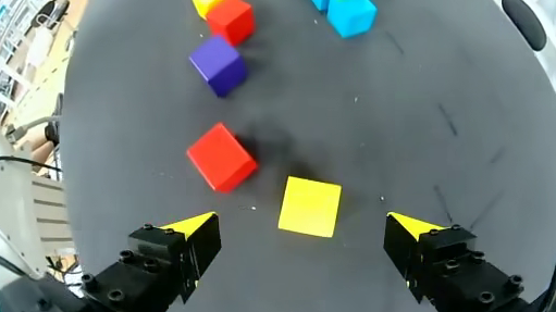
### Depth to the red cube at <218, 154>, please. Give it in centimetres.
Close to 12.6 cm.

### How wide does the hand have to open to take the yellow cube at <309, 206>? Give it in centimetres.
roughly 3.0 cm

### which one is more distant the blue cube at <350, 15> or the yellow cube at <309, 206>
It's the blue cube.

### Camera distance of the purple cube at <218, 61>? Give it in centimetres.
14.5 cm or so.

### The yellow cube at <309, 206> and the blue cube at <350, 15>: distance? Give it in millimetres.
They're about 147 mm apart.

